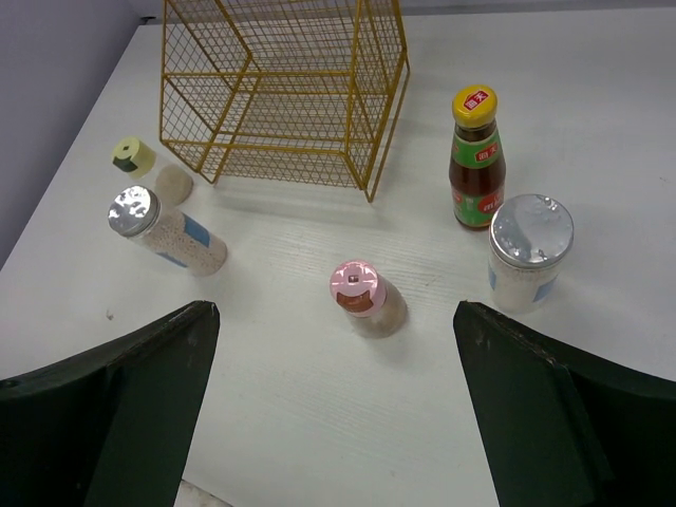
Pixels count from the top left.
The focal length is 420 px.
Along the viewing direction, how far away is the point at <557, 421> in cm? Reply in plain English. From the lens, the point at <557, 421> is about 8.0 centimetres away.
How far from the camera would you say the point at <479, 345> is in cm? Reply in plain English. Seen from the camera, the point at <479, 345> lies at a depth of 12.5 centimetres.
The point at <597, 346> or the point at <124, 368>: which one is nearer the camera? Reply in plain English. Looking at the point at <597, 346> and the point at <124, 368>, what sits nearer the lens is the point at <124, 368>.
